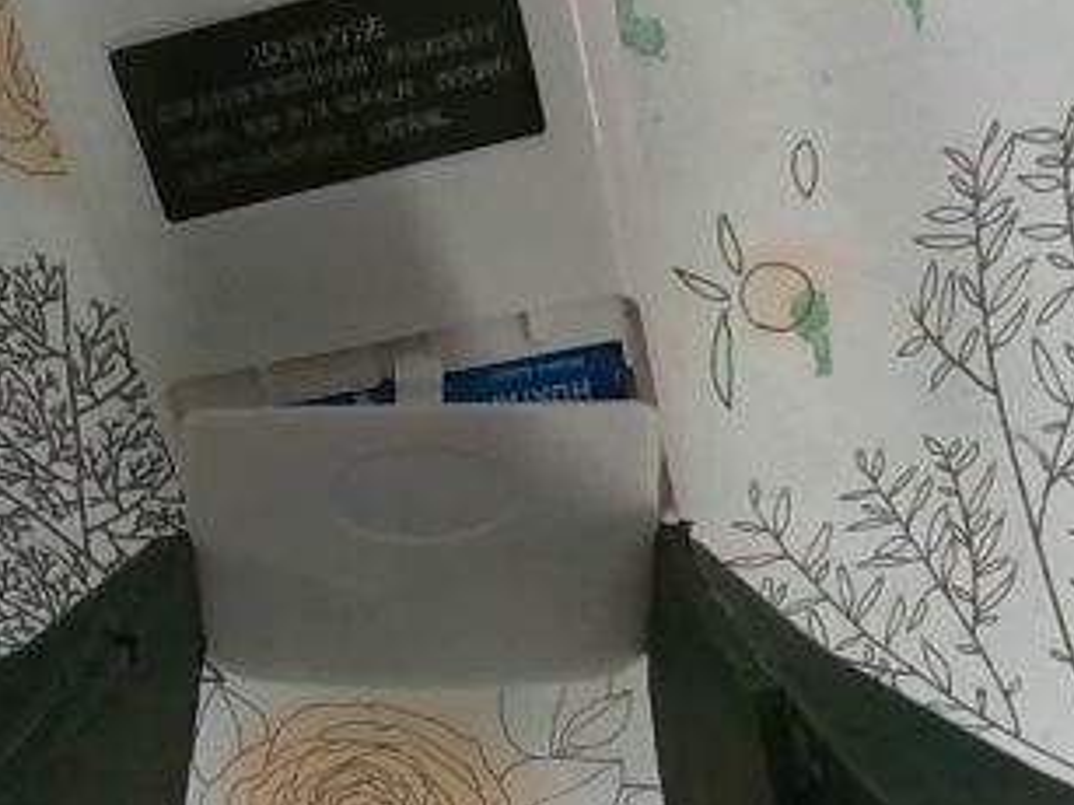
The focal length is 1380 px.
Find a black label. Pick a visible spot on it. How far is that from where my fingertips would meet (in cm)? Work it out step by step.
Where the fingertips would meet: at (429, 570), depth ≈ 14.9 cm
Black label: at (376, 78), depth ≈ 12.5 cm
Forward = object depth - fingertip depth = 12.5 - 14.9 = -2.4 cm
Right of the fingertips ≈ -0.5 cm
Down from the fingertips ≈ -4.8 cm
Distance = √(forward² + right² + down²) = √((-2.4)² + (-0.5)² + (-4.8)²) = 5.4 cm
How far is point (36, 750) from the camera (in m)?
0.088
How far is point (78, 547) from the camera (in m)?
0.168
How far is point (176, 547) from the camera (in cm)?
13.8
